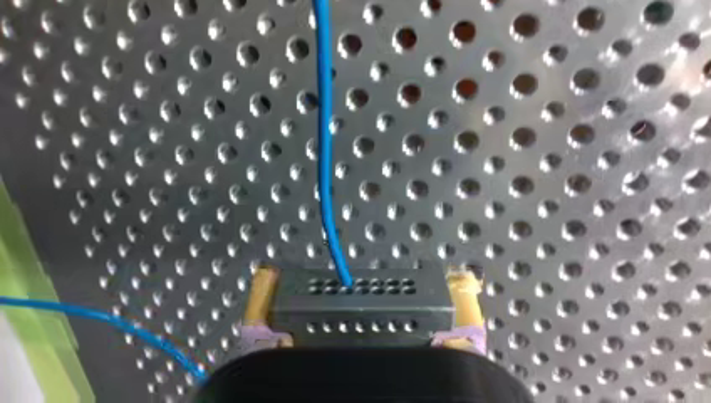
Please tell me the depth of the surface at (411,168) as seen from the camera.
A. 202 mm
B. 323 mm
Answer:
A.
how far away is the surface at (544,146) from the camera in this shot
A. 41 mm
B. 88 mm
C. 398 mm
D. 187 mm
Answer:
D.
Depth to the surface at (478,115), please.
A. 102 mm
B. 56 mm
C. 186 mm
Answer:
C.
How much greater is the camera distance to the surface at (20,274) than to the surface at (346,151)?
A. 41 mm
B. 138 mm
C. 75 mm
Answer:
C.
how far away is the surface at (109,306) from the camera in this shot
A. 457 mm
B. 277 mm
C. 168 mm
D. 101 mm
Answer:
B.
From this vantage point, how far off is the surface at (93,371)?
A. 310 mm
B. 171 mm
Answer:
A.
